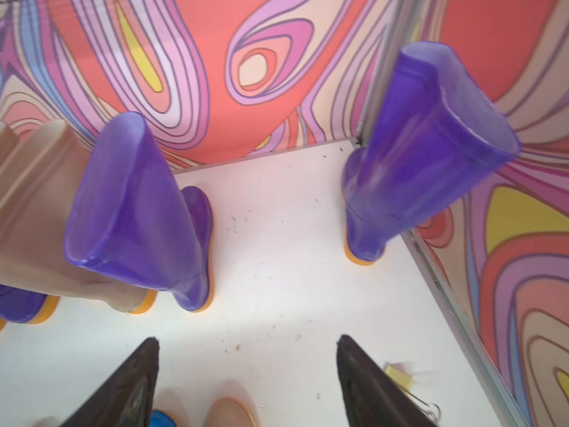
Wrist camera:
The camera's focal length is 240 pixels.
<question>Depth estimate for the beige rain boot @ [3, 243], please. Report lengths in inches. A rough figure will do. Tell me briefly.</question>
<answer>Depth: 9 inches.</answer>
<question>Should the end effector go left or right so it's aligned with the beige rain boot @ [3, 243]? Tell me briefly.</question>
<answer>Left.</answer>
